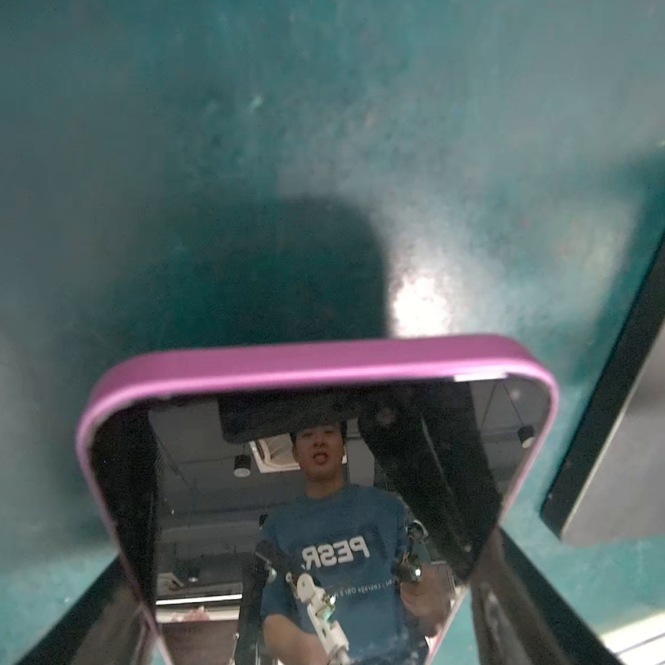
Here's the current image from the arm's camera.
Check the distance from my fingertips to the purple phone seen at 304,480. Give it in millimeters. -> 37 millimeters
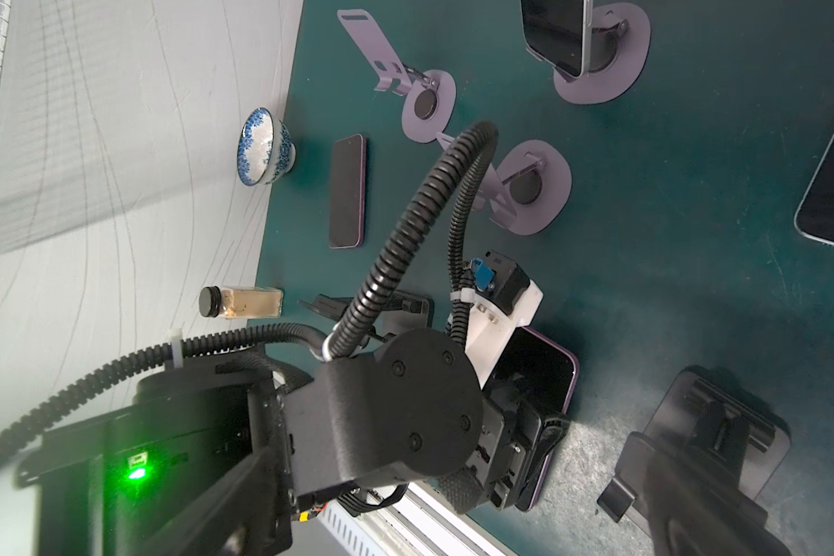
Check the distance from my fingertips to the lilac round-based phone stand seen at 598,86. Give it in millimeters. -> 339 millimeters
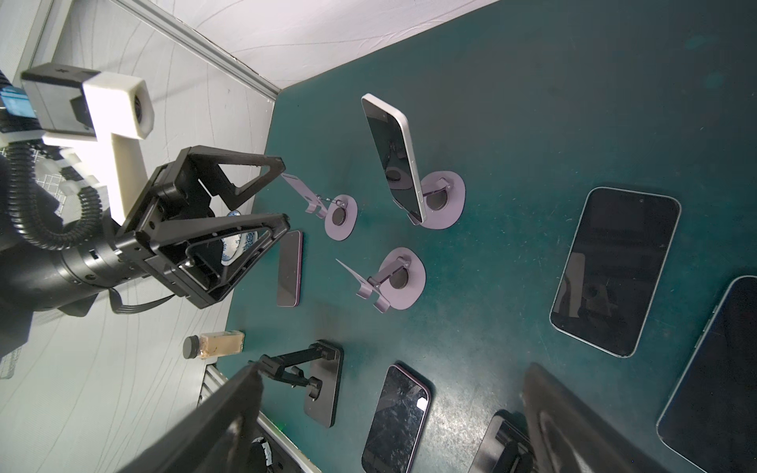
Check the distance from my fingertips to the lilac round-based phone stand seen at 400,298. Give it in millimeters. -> 313 millimeters
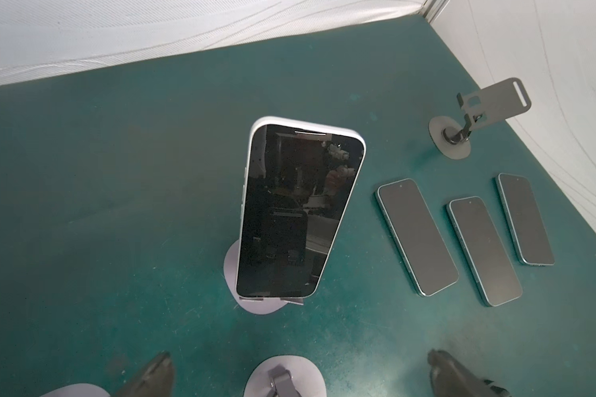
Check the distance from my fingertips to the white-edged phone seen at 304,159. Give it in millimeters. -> 105 millimeters
